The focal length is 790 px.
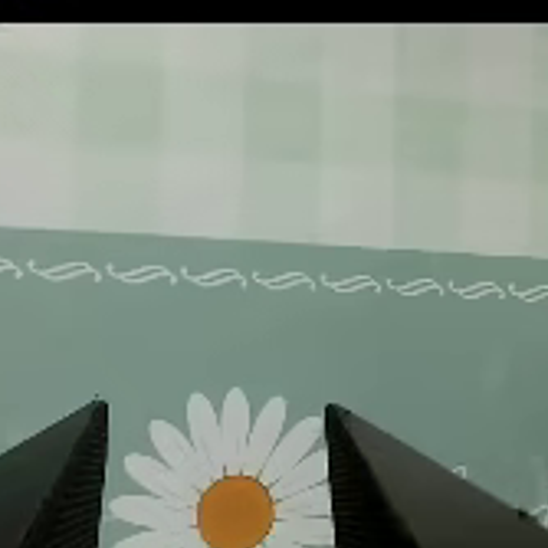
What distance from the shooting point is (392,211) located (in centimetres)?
39.5

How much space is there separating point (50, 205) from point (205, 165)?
0.239ft

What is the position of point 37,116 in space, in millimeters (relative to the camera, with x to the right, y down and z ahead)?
(-104, -70, 347)

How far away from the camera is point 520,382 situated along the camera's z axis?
414 mm

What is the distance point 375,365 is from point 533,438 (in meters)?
0.097

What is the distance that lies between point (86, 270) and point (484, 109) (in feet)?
0.704

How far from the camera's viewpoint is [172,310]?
1.190 feet

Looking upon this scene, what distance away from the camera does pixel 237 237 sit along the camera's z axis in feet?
1.222

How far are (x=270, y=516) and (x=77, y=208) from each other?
17.1cm

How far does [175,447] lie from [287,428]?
2.15 inches

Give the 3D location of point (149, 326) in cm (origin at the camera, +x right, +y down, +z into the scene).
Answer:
(-5.7, 2.4, 35.9)

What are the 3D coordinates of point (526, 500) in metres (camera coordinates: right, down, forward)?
(0.132, 0.119, 0.414)

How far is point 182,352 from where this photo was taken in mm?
363

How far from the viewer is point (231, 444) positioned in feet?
1.210

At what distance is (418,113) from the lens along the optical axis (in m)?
0.399

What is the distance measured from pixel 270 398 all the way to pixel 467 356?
0.106m

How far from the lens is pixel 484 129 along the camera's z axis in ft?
1.344

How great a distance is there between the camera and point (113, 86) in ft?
1.170
